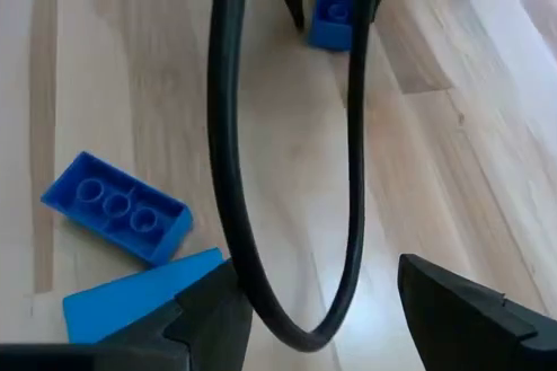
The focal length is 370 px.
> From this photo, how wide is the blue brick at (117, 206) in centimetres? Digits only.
3.2
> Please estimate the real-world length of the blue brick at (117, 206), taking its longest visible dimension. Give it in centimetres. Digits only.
6.7
